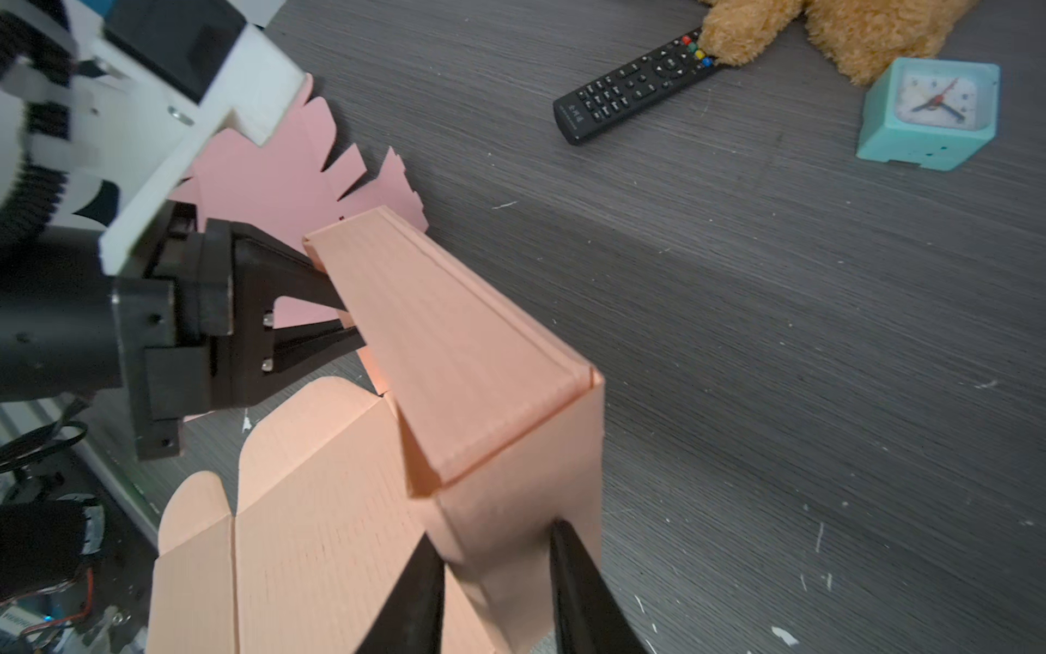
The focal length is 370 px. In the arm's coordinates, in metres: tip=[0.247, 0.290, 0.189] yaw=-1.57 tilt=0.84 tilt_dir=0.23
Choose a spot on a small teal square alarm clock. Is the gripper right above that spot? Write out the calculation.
Small teal square alarm clock: at (931, 103)
Spot straight below the gripper: (495, 540)
Error right in the picture: about 0.269 m
Error up in the picture: about 0.234 m
Picture right, in the arm's axes = (cos(yaw), sin(yaw)) = (cos(-1.57), sin(-1.57)) = (0.001, -1.000)
Picture up, in the arm's axes = (-sin(yaw), cos(yaw)) = (1.000, 0.001)
Move = error right * picture right + error up * picture up = 0.269 * (0.001, -1.000) + 0.234 * (1.000, 0.001) = (0.234, -0.269) m
Goal = tip + move = (0.247, 0.290) + (0.234, -0.269) = (0.481, 0.021) m
Length of the move = sqrt(0.234^2 + (-0.269)^2) = 0.357 m
Lined up (within 0.02 m)? 0.357 >= 0.02, so no
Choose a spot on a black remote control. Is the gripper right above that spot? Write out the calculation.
Black remote control: at (651, 78)
Spot straight below the gripper: (495, 540)
Error right in the picture: about 0.102 m
Error up in the picture: about 0.313 m
Picture right, in the arm's axes = (cos(yaw), sin(yaw)) = (cos(-1.57), sin(-1.57)) = (0.001, -1.000)
Picture up, in the arm's axes = (-sin(yaw), cos(yaw)) = (1.000, 0.001)
Move = error right * picture right + error up * picture up = 0.102 * (0.001, -1.000) + 0.313 * (1.000, 0.001) = (0.313, -0.102) m
Goal = tip + move = (0.247, 0.290) + (0.313, -0.102) = (0.560, 0.188) m
Length of the move = sqrt(0.313^2 + (-0.102)^2) = 0.329 m
Lined up (within 0.02 m)? 0.329 >= 0.02, so no
